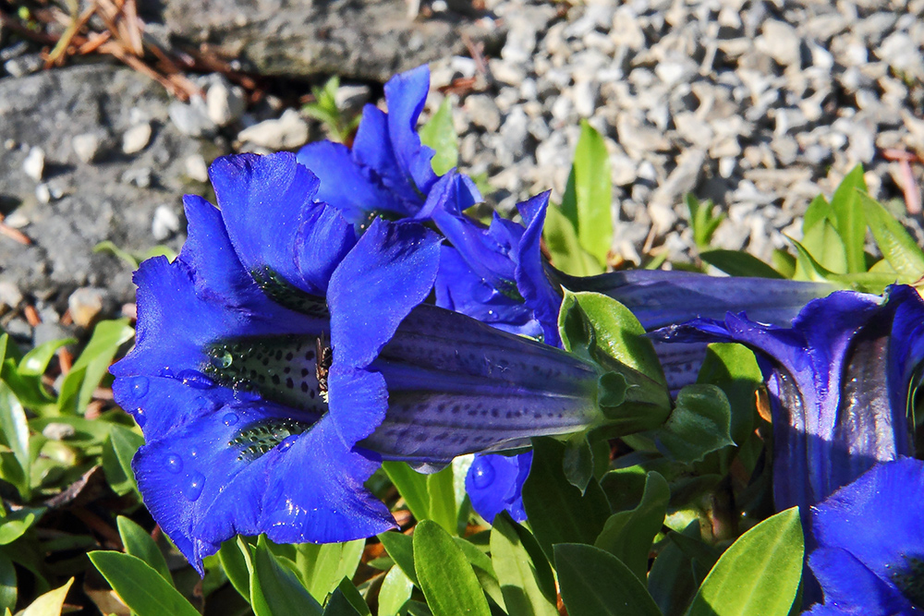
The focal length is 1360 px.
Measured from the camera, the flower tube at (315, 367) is 13.2 cm away.
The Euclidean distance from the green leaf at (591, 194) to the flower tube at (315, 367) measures 6.6 cm.
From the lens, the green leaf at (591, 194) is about 18.6 cm away.
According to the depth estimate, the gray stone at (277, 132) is 22.1 cm from the camera.
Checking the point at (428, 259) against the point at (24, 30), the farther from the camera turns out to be the point at (24, 30).
